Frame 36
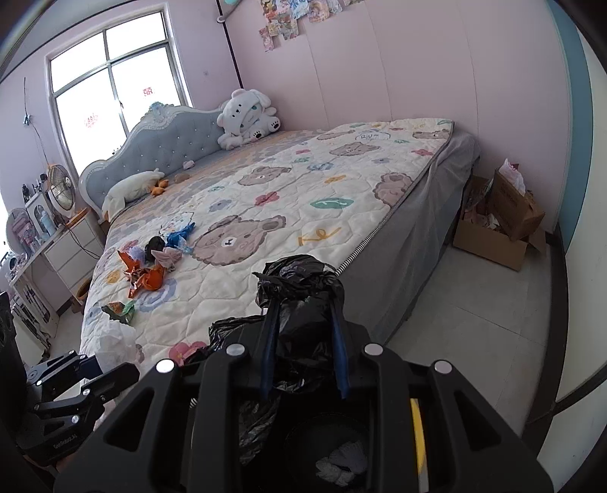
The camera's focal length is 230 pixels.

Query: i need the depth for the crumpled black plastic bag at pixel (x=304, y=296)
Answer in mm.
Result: 119 mm.
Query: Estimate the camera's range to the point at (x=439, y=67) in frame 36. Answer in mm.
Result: 879 mm from the camera.
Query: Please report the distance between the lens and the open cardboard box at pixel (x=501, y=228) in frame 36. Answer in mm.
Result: I'd say 905 mm.
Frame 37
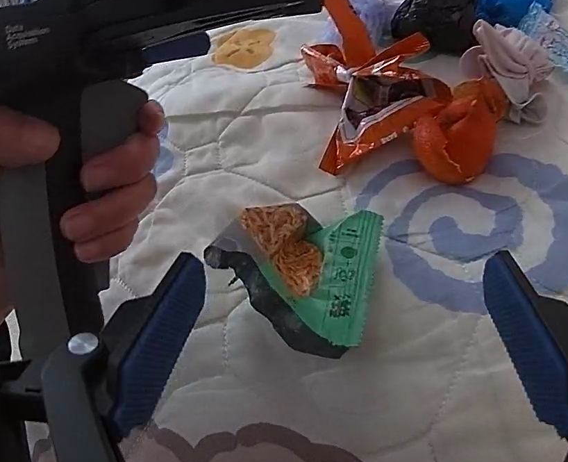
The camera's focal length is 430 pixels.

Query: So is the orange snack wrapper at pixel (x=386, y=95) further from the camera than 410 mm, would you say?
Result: No
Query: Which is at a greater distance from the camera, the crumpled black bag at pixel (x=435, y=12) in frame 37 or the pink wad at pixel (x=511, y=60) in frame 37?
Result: That would be the crumpled black bag.
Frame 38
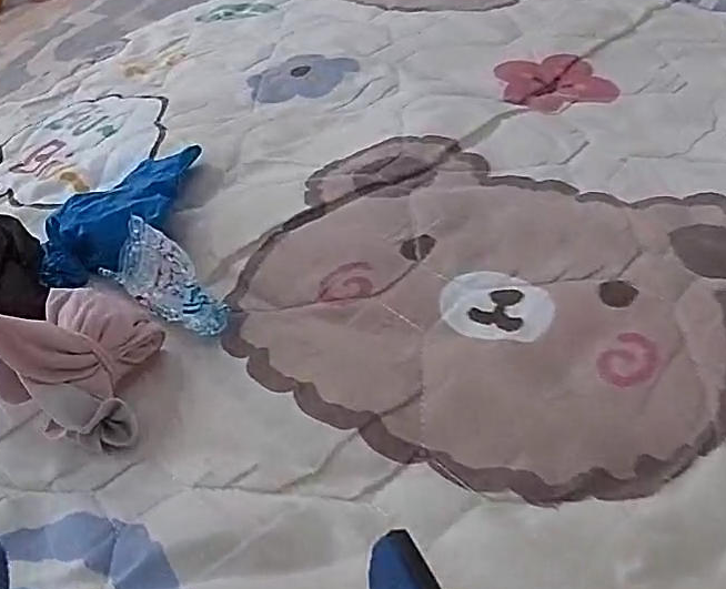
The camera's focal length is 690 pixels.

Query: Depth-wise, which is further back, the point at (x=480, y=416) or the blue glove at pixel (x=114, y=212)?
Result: It would be the blue glove at pixel (x=114, y=212).
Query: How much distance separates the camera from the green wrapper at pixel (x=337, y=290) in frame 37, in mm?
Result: It's 161 mm away.
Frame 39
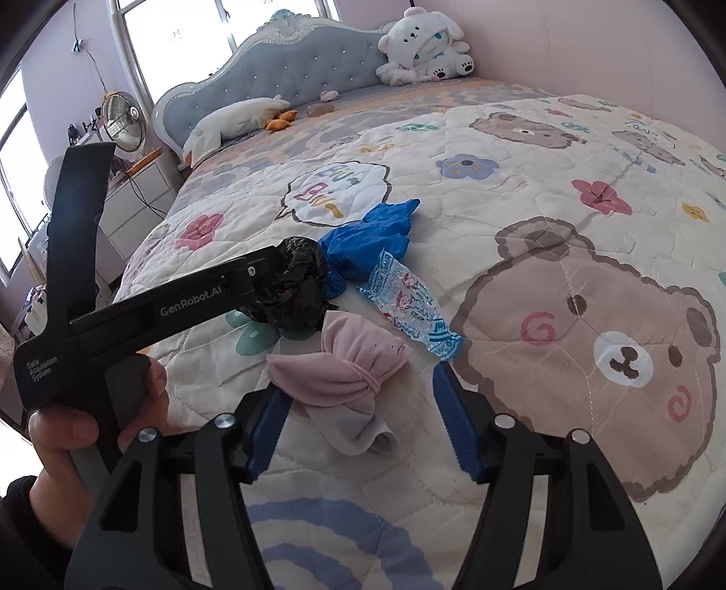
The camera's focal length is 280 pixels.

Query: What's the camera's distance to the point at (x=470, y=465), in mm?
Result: Approximately 66 mm.
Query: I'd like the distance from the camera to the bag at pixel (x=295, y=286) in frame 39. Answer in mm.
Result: Estimated at 162 mm.
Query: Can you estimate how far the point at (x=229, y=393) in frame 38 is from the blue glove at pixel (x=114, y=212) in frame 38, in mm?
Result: Best guess: 132 mm.
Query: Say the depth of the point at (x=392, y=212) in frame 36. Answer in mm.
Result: I'd estimate 489 mm.
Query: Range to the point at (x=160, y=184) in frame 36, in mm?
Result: Close to 1554 mm.
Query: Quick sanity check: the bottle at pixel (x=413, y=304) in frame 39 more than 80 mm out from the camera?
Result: Yes
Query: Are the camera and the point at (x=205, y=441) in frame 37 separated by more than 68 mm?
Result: Yes
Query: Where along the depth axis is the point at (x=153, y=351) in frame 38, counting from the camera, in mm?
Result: Close to 271 mm.
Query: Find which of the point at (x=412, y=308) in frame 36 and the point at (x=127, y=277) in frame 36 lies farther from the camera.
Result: The point at (x=412, y=308) in frame 36 is deeper.
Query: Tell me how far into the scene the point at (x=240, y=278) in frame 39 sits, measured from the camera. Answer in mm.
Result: 129 mm from the camera.
